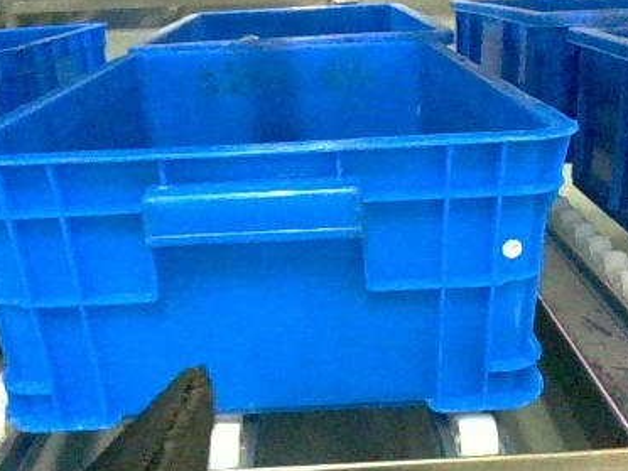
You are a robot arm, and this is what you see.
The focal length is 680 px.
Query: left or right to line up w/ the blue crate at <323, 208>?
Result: In this image, the blue crate at <323, 208> sits on the gripper's left.
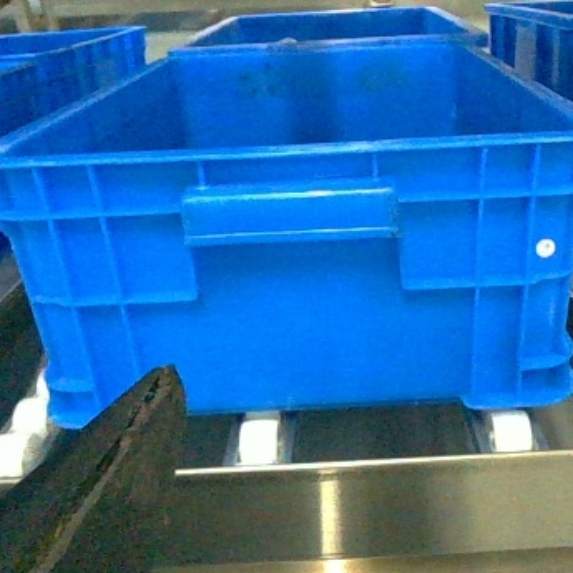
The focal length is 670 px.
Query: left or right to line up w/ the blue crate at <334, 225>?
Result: In this image, the blue crate at <334, 225> sits on the gripper's left.
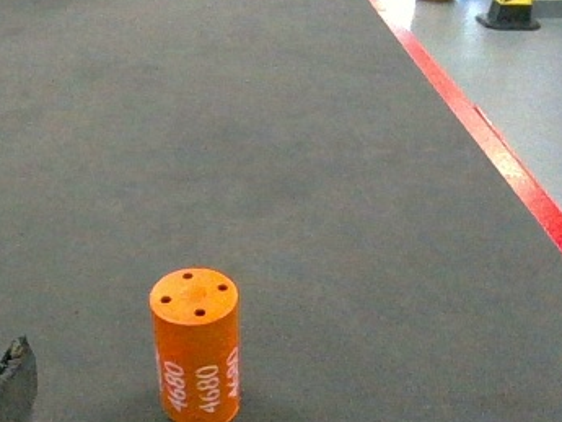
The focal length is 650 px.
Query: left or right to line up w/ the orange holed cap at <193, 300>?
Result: In this image, the orange holed cap at <193, 300> sits on the gripper's left.
